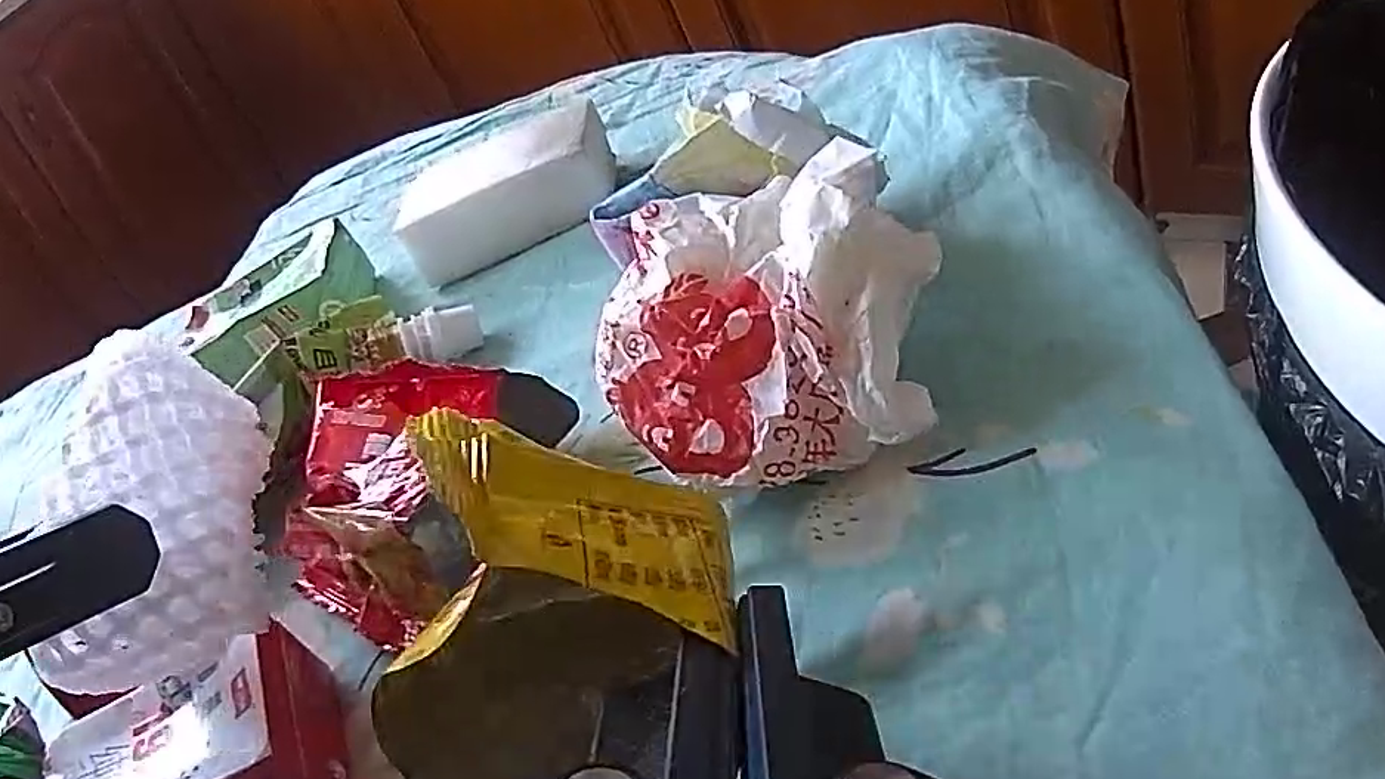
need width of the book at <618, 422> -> The camera can't see the book from here.
Do you have the yellow snack wrapper in sight? -> Yep
Find a red-and-white bag and give the pixel. -> <761, 336>
